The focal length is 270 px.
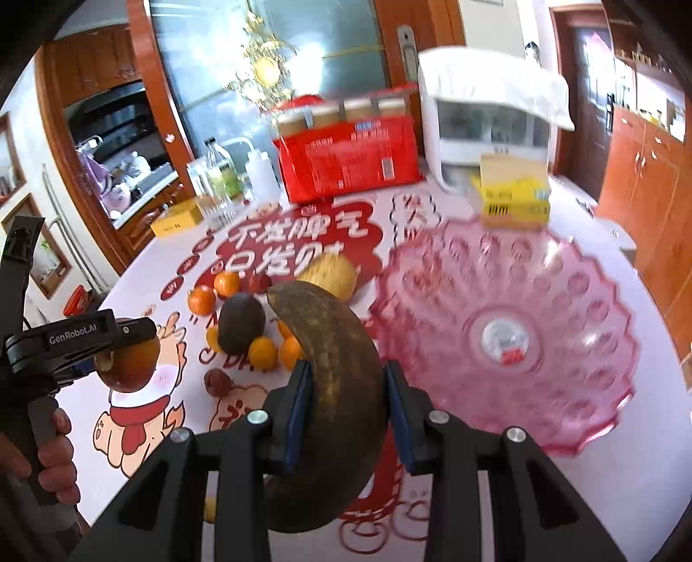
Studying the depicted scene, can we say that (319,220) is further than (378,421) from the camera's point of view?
Yes

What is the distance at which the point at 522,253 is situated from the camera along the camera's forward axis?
26.9 centimetres

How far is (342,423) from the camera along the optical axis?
0.09 meters

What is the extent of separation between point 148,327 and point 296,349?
138 mm

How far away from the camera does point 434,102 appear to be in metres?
0.34

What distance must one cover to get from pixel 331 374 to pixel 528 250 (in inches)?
11.63

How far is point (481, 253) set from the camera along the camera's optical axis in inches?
11.26

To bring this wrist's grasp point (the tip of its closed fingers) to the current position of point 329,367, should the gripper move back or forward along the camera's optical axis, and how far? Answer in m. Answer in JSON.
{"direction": "back", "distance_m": 0.027}

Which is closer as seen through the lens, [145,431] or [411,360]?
[411,360]

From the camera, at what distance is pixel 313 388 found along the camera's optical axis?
10.0 centimetres

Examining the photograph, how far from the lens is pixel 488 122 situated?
13.72 inches

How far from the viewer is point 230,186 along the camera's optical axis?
602mm

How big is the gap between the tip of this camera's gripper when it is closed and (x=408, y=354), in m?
0.09

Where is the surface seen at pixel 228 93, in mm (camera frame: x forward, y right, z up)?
(502, -320, 554)

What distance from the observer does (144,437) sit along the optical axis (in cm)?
22.6

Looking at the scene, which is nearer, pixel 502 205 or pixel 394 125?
pixel 502 205

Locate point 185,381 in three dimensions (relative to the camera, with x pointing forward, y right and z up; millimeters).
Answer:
(279, -204, -106)

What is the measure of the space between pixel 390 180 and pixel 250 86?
0.46 meters

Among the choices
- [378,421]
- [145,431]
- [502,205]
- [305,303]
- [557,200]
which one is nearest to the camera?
[378,421]

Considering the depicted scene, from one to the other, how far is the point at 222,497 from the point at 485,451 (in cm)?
7.6

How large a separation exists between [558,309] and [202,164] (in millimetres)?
881

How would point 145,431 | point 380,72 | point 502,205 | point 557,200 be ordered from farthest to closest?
point 380,72 > point 557,200 > point 502,205 > point 145,431

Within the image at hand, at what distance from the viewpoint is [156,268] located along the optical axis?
0.50 meters

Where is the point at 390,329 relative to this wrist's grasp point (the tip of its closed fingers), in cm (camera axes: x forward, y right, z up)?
(7.7, 3.3, 1.2)

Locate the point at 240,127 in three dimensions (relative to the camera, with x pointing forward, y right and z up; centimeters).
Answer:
(58.1, -29.5, 47.2)

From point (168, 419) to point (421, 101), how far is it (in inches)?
27.29

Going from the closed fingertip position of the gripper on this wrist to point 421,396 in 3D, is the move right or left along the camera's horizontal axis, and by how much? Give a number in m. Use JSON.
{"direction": "right", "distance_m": 0.027}
